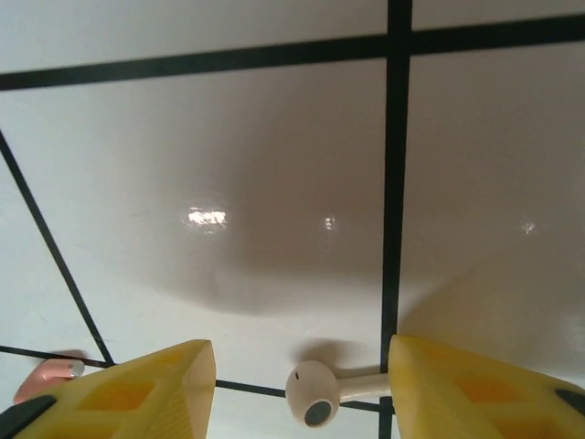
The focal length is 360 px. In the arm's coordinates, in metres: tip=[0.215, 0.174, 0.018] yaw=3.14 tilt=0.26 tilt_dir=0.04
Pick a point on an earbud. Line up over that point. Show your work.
Earbud: at (315, 398)
Spot straight below the gripper: (308, 331)
Gap right in the picture ≈ 0.005 m
Gap up in the picture ≈ -0.013 m
Picture right, in the arm's axes = (cos(yaw), sin(yaw)) = (cos(3.14), sin(3.14)) = (-1.000, 0.002)
Picture up, in the arm's axes = (-sin(yaw), cos(yaw)) = (-0.002, -1.000)
Move = gap right · picture right + gap up · picture up = 0.005 · (-1.000, 0.002) + (-0.013) · (-0.002, -1.000) = (-0.005, 0.013) m
Goal = tip + move = (0.215, 0.174) + (-0.005, 0.013) = (0.210, 0.187) m
Distance to move = √((-0.005)² + 0.013²) = 0.014 m
Lined up before the move (within 0.02 m)? 0.014 < 0.02, so yes
